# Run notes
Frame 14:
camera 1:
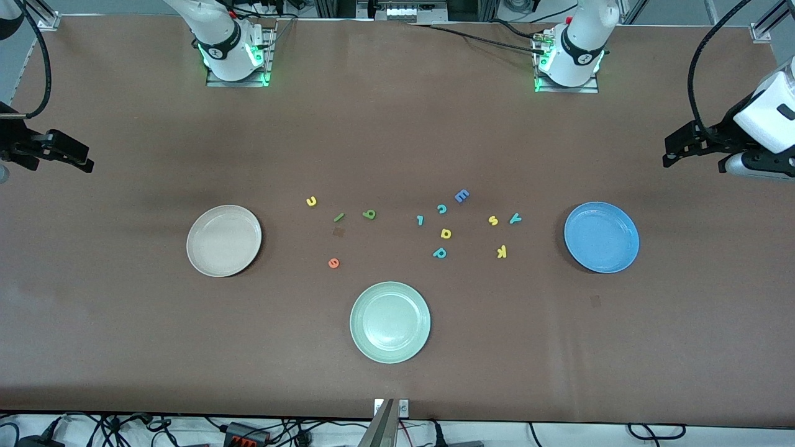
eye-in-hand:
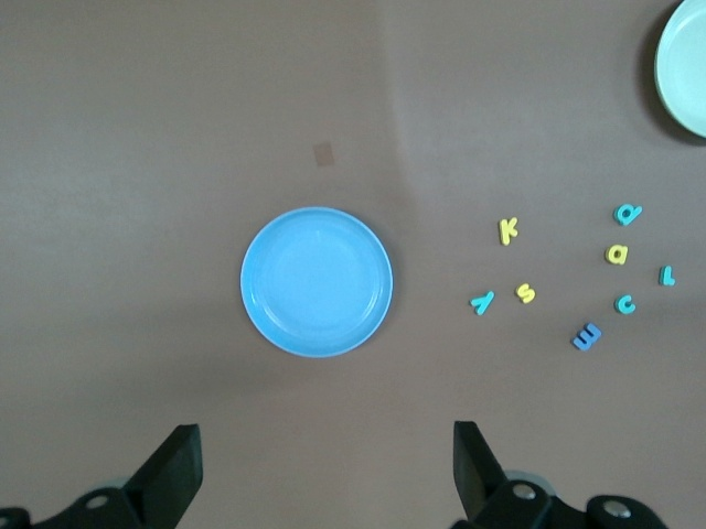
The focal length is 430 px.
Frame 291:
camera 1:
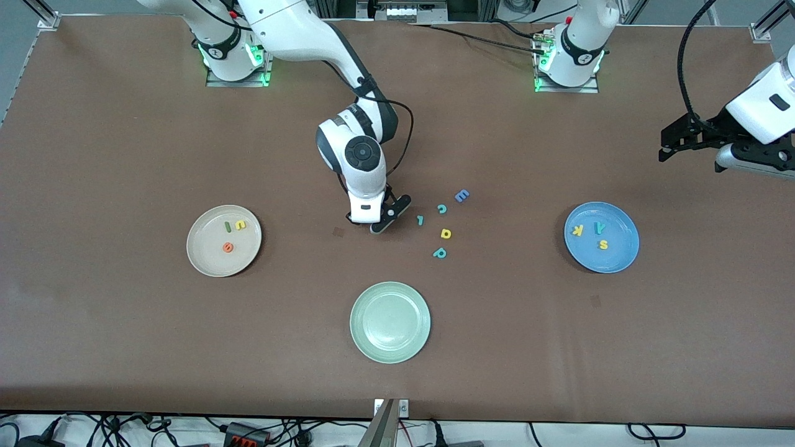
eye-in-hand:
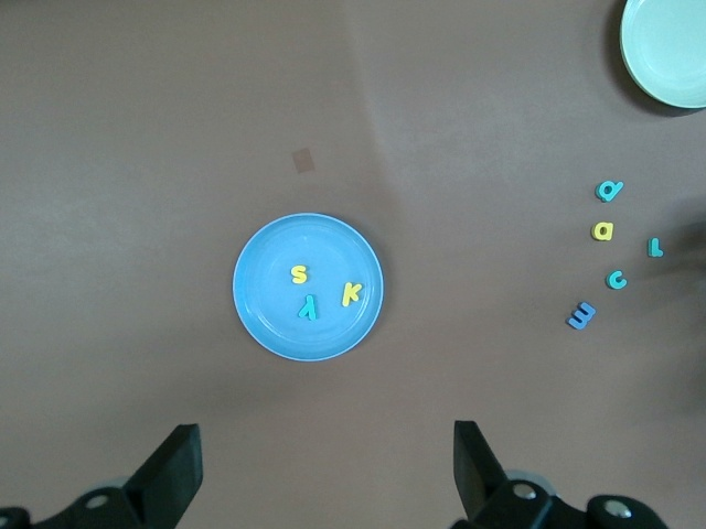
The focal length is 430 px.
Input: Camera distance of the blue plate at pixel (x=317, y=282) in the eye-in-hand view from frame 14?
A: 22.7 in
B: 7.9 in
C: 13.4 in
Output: A
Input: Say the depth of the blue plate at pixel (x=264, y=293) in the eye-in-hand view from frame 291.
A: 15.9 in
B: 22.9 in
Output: B
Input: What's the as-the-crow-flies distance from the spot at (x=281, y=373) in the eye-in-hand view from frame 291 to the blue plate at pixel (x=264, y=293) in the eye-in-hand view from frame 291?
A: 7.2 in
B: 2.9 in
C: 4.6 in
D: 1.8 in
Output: C
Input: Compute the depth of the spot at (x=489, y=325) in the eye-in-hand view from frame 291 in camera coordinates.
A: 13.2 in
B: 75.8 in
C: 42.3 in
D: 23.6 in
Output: D
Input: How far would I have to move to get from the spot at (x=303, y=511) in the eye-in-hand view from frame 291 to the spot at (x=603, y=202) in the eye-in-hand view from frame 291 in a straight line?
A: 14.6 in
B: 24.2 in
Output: B
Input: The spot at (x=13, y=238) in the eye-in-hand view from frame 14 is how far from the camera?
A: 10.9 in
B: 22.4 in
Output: B
